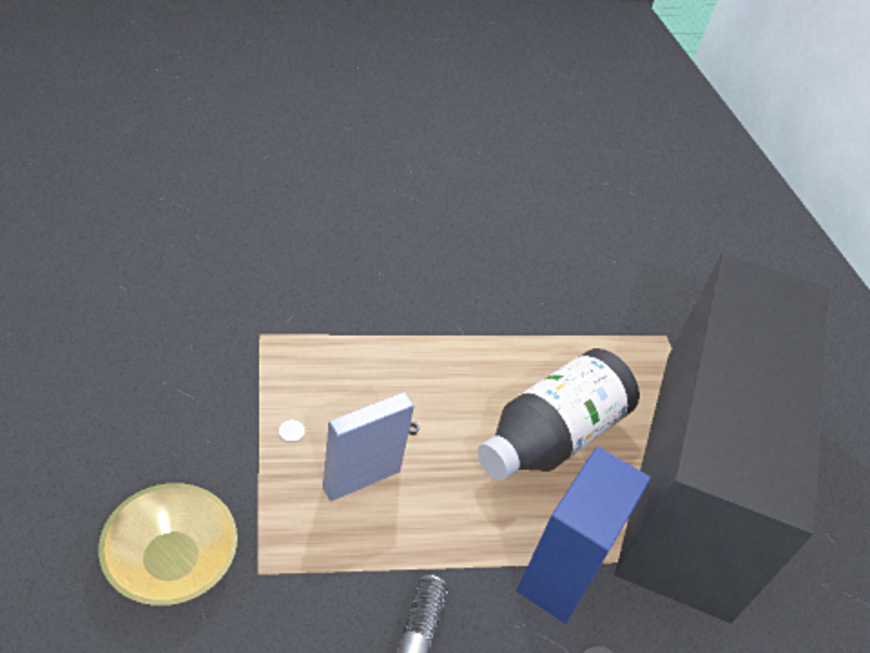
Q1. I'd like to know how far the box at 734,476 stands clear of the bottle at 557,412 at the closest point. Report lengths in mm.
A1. 18

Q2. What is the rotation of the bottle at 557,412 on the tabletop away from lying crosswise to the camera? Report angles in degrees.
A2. 42

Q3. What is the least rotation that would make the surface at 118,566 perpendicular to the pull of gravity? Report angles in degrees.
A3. 43

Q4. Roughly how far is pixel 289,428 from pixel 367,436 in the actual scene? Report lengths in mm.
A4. 100

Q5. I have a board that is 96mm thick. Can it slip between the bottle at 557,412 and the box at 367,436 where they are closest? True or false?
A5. false

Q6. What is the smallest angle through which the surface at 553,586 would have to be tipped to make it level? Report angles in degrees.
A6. 90

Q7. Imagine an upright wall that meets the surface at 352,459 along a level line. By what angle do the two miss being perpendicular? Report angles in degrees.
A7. 90

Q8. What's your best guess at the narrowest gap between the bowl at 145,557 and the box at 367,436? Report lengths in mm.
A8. 72

